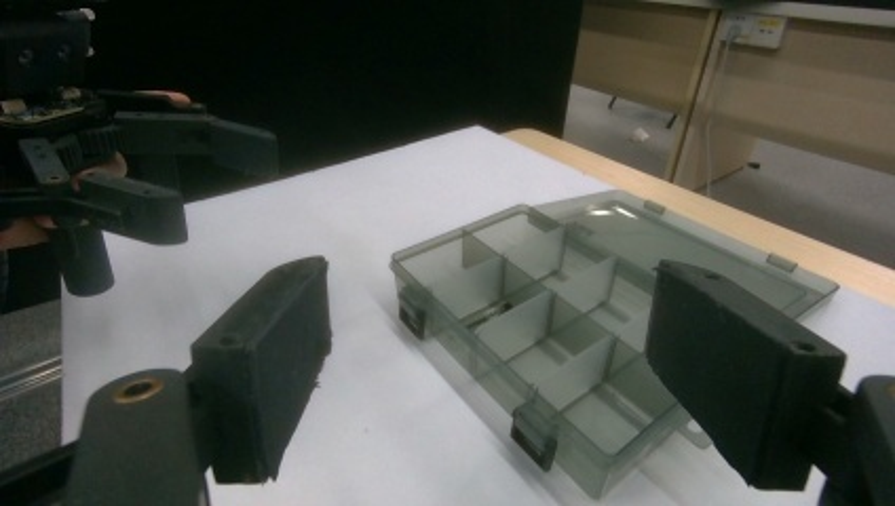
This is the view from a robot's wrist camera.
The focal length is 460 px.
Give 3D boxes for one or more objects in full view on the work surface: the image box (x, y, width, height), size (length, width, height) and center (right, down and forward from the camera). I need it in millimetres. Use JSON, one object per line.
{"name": "clear plastic compartment box", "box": [391, 192, 445, 306], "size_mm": [276, 200, 44], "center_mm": [116, 19, 333]}

